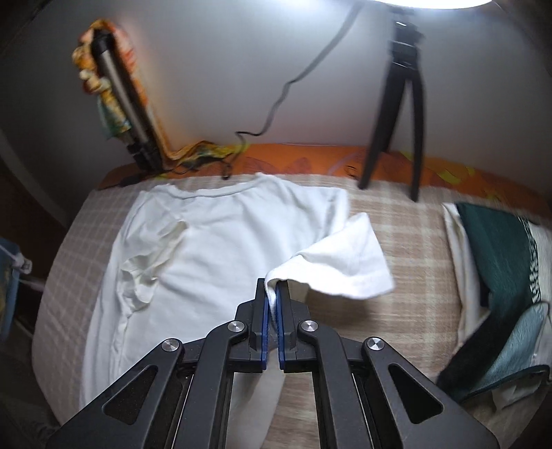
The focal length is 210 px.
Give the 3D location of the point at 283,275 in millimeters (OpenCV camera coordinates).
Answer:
(6, 26, 114)

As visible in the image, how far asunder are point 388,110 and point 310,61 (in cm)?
11.7

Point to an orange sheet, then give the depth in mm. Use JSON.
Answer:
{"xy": [310, 160], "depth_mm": 278}

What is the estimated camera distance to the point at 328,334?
70 mm

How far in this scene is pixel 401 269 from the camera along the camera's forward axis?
165mm

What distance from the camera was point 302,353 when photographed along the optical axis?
6.6cm

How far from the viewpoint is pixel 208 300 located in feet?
0.632

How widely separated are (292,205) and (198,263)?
0.123m

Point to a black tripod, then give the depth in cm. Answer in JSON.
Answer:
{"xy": [396, 103], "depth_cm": 16.3}

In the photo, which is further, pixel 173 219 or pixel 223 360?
pixel 173 219

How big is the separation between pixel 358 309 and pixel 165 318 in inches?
7.56

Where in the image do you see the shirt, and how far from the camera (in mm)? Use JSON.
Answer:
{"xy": [193, 249], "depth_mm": 233}

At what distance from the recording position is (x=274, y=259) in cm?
20.3

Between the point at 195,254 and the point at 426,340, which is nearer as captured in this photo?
the point at 426,340

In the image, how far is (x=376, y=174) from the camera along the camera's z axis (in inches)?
9.23

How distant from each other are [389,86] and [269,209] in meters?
0.191

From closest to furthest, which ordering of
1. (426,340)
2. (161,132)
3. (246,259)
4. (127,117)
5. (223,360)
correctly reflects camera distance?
(223,360)
(426,340)
(246,259)
(127,117)
(161,132)

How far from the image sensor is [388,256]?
17.6cm

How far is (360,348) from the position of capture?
65 millimetres

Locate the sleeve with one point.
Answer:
(348, 266)

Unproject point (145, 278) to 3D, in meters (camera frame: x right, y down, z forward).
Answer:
(-0.156, 0.062, 0.221)
